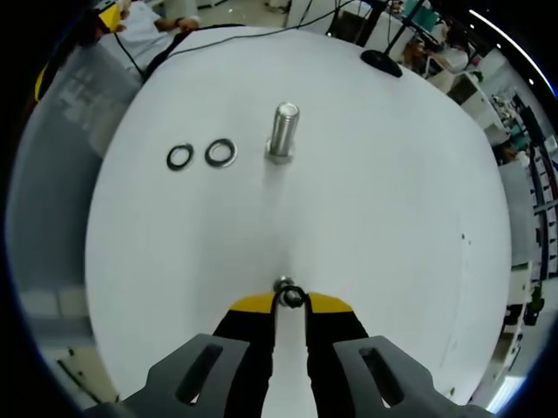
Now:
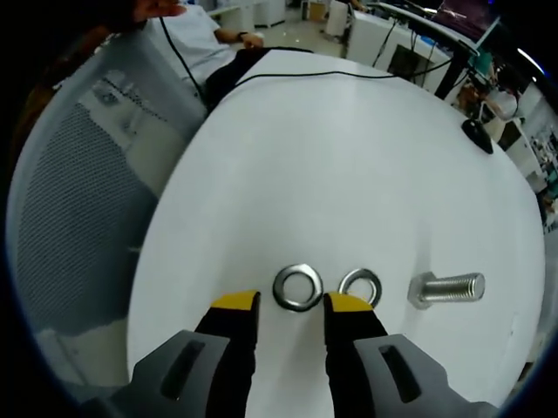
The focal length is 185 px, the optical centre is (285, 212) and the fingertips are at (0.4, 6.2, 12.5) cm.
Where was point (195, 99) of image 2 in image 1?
[138, 82]
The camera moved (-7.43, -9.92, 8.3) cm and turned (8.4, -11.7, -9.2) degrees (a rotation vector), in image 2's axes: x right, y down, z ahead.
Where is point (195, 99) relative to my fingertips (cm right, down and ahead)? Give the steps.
In image 1: (138, 82)
Lens distortion: too large to triangulate
Depth by eye ≈ 17.8 cm
Right of the camera ≈ -11.1 cm
Down from the camera ≈ -14.0 cm
Offset = (right, down, depth) − fingertips = (-11.1, -14.0, 17.8) − (0.4, 6.2, 12.5) = (-11.5, -20.2, 5.3) cm
Between the fingers? no
